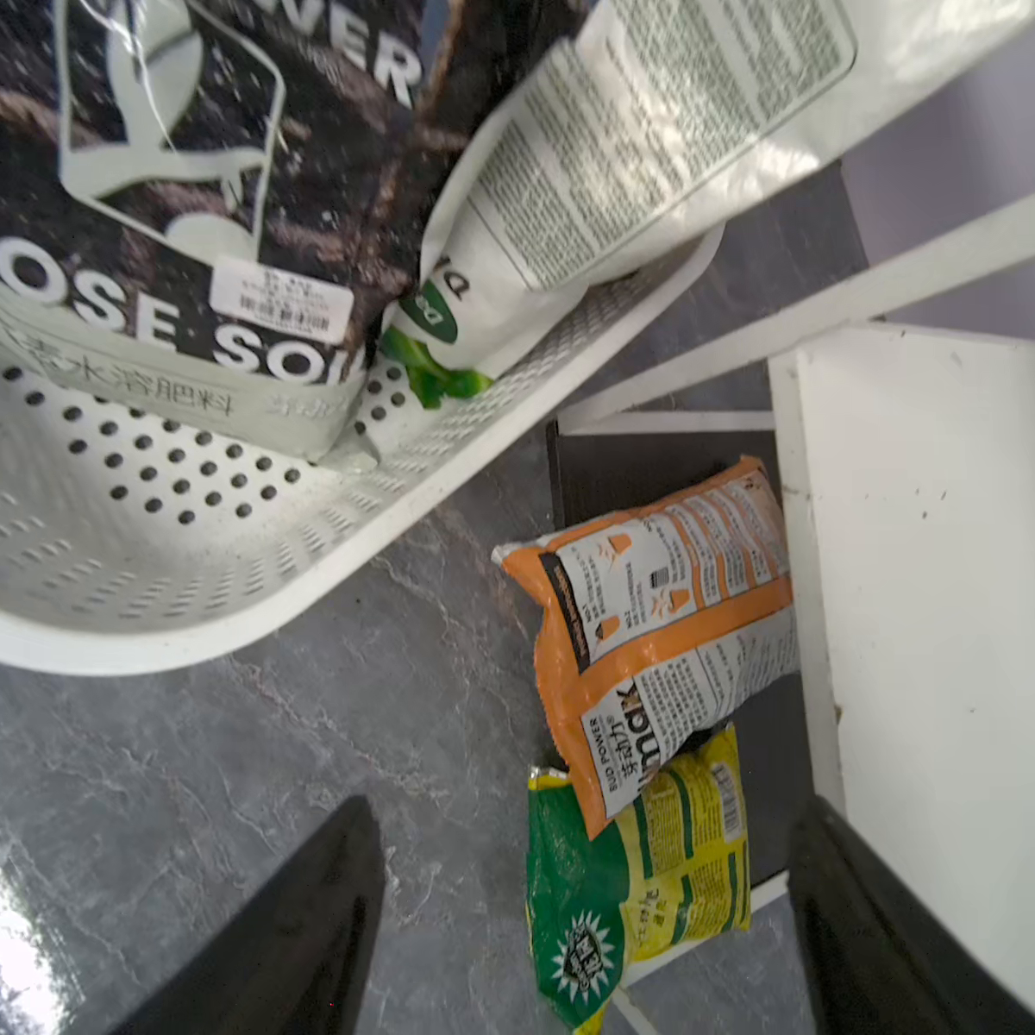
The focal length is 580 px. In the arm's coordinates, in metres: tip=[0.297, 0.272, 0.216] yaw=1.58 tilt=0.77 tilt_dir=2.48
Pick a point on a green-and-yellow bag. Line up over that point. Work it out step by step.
Green-and-yellow bag: pixel (634, 882)
Going straight down, the gripper lands at: (354, 662)
Error right in the picture ≈ 0.123 m
Error up in the picture ≈ -0.099 m
Picture right, in the arm's axes = (cos(yaw), sin(yaw)) = (cos(1.58), sin(1.58)) = (-0.009, 1.000)
Picture up, in the arm's axes = (-sin(yaw), cos(yaw)) = (-1.000, -0.009)
Move = error right × picture right + error up × picture up = 0.123 × (-0.009, 1.000) + (-0.099) × (-1.000, -0.009) = (0.098, 0.124) m
New position = tip + move = (0.297, 0.272) + (0.098, 0.124) = (0.395, 0.396) m
Distance to move = √(0.098² + 0.124²) = 0.158 m
Lined up before the move (within 0.02 m)? 0.158 ≥ 0.02, so no
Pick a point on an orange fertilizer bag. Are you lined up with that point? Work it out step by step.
Orange fertilizer bag: pixel (651, 627)
Going straight down, the gripper lands at: (354, 662)
Error right in the picture ≈ 0.127 m
Error up in the picture ≈ 0.015 m
Picture right, in the arm's axes = (cos(yaw), sin(yaw)) = (cos(1.58), sin(1.58)) = (-0.009, 1.000)
Picture up, in the arm's axes = (-sin(yaw), cos(yaw)) = (-1.000, -0.009)
Move = error right × picture right + error up × picture up = 0.127 × (-0.009, 1.000) + 0.015 × (-1.000, -0.009) = (-0.016, 0.127) m
New position = tip + move = (0.297, 0.272) + (-0.016, 0.127) = (0.281, 0.399) m
Distance to move = √((-0.016)² + 0.127²) = 0.128 m
Lined up (within 0.02 m)? 0.128 ≥ 0.02, so no
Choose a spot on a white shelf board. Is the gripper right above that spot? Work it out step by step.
White shelf board: pixel (949, 627)
Going straight down, the gripper lands at: (354, 662)
Error right in the picture ≈ 0.171 m
Error up in the picture ≈ 0.022 m
Picture right, in the arm's axes = (cos(yaw), sin(yaw)) = (cos(1.58), sin(1.58)) = (-0.009, 1.000)
Picture up, in the arm's axes = (-sin(yaw), cos(yaw)) = (-1.000, -0.009)
Move = error right × picture right + error up × picture up = 0.171 × (-0.009, 1.000) + 0.022 × (-1.000, -0.009) = (-0.024, 0.171) m
New position = tip + move = (0.297, 0.272) + (-0.024, 0.171) = (0.273, 0.443) m
Distance to move = √((-0.024)² + 0.171²) = 0.173 m
Lined up (within 0.02 m)? 0.173 ≥ 0.02, so no
